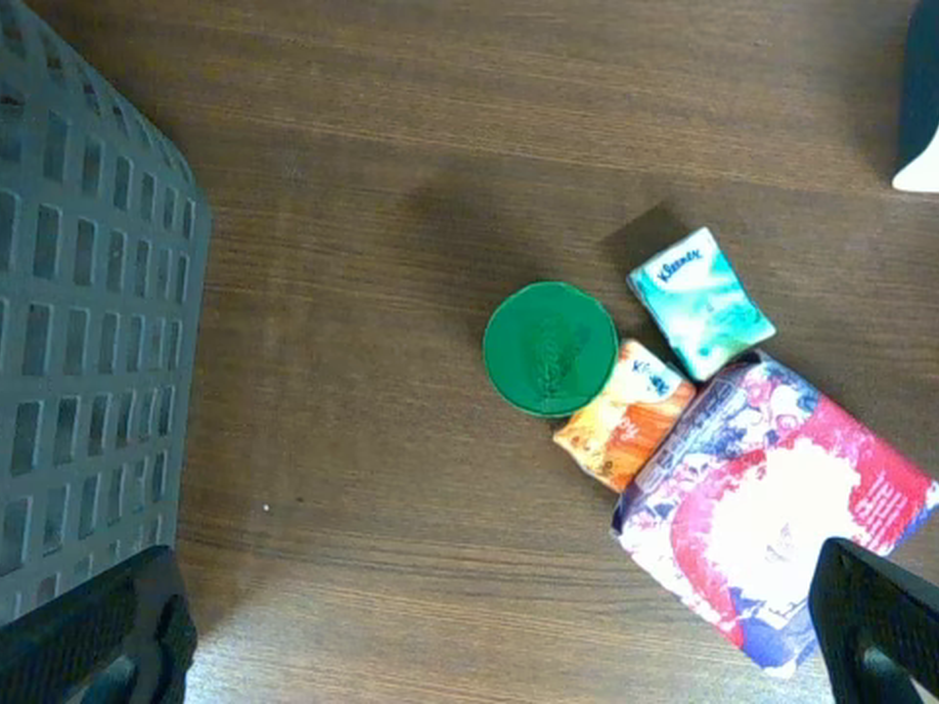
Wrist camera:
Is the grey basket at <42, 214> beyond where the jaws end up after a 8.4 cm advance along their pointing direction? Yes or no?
Yes.
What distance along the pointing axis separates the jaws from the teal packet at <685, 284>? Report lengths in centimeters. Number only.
27.1
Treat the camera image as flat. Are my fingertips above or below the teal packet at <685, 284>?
Below.
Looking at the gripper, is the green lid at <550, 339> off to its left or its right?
right
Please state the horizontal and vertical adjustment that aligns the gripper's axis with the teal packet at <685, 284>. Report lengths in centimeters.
right: 10.3, down: 5.1
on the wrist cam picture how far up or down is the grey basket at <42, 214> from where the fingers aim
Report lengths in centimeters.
up: 1.5
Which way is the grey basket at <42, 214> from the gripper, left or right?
left
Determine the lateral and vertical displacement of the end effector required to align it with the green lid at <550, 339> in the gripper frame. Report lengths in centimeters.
right: 2.3, down: 5.8
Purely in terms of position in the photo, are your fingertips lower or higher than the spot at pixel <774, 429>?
Lower.
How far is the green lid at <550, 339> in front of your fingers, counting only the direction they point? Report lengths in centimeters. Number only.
21.0
